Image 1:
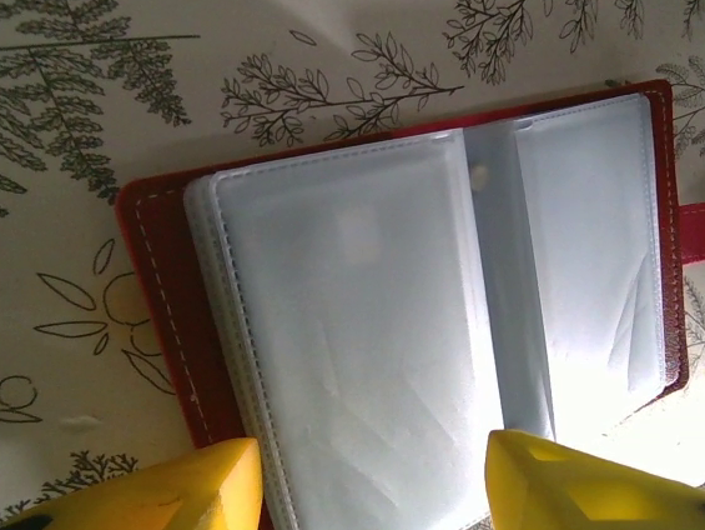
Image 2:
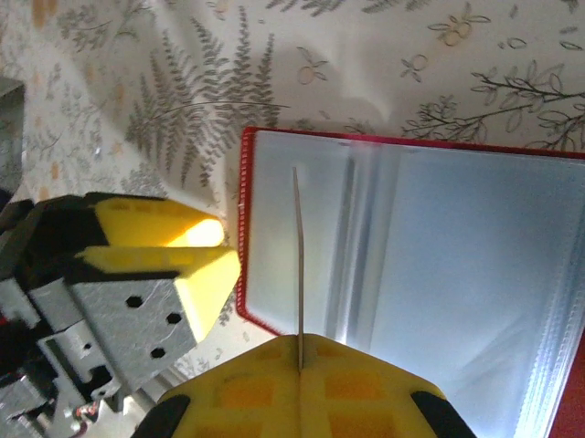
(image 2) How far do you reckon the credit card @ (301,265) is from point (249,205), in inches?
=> 1.7
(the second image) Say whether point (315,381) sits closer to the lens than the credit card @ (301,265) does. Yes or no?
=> yes
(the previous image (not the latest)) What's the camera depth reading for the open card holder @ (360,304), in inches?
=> 3.8
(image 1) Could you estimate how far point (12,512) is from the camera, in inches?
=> 3.4
